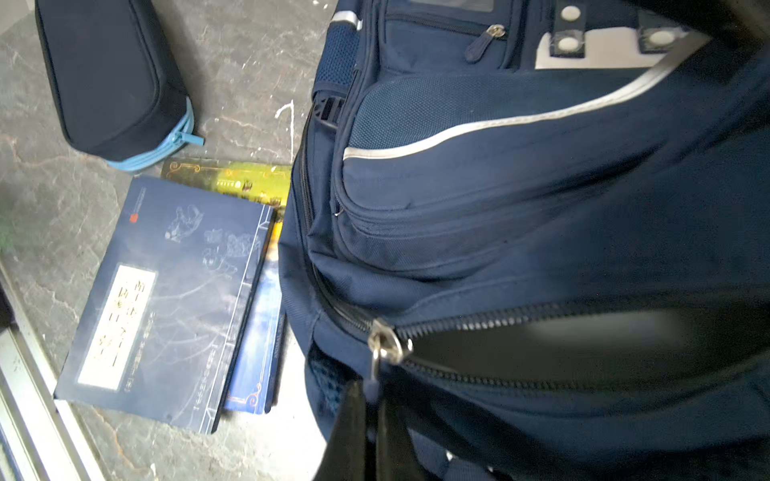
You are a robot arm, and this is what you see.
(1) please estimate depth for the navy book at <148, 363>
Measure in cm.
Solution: 22.6 cm
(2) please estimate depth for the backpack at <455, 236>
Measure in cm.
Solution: 13.8 cm
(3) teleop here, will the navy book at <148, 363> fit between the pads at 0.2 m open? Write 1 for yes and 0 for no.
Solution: 1
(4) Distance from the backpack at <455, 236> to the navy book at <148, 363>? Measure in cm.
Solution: 26.6 cm
